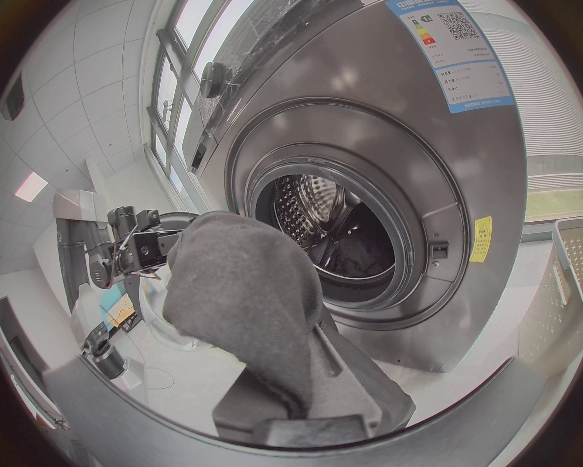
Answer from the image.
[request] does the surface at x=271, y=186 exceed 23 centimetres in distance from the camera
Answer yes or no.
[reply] Yes
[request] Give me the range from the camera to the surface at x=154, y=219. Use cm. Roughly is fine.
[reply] 21 centimetres
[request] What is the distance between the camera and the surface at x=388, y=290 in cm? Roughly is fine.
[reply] 22 centimetres
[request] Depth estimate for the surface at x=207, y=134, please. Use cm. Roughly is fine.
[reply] 25 centimetres
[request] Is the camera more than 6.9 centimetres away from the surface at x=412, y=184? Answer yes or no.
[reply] Yes
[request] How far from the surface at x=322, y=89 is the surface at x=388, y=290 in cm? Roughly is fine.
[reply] 28 centimetres
